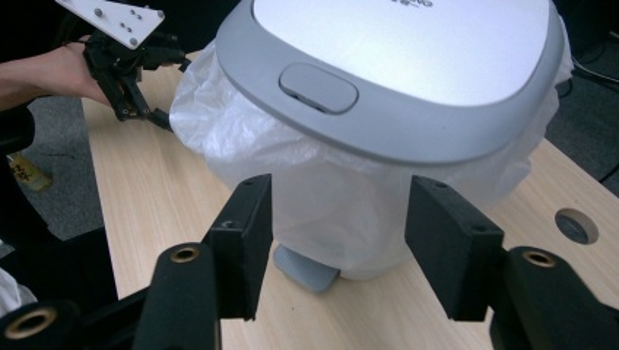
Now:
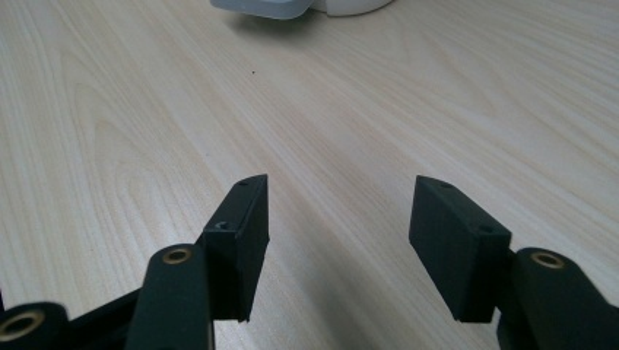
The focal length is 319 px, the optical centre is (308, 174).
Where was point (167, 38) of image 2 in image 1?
hidden
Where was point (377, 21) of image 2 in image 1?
[370, 285]
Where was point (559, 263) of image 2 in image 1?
on the gripper
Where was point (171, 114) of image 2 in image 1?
[243, 331]
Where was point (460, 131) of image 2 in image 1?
out of view
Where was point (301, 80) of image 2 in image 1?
[319, 324]
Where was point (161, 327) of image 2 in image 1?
on the gripper
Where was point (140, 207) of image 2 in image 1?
out of view
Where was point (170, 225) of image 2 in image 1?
out of view
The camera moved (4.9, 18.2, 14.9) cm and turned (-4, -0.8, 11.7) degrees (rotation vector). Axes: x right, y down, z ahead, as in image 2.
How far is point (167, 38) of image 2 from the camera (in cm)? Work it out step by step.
Same point in image 1: hidden, so can't triangulate
Depth by eye ≈ 22.0 cm
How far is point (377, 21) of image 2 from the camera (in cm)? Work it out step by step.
Same point in image 1: (370, 285)
Lens distortion: small
Corrected for the turn = (370, 285) rotated by (4, 0.8, -11.7) degrees = (392, 246)
Disparity in y = 246 − 21 = 225 px
Pixels from centre = 246 − 174 = 72 px
Depth = (focal length × move down − pixels from centre × move ahead) ÷ disparity = (319 × 18.2 − 72 × 14.9) ÷ 225 = (5805.8 − 1072.8) ÷ 225 = 4733 ÷ 225 = 21.0 cm
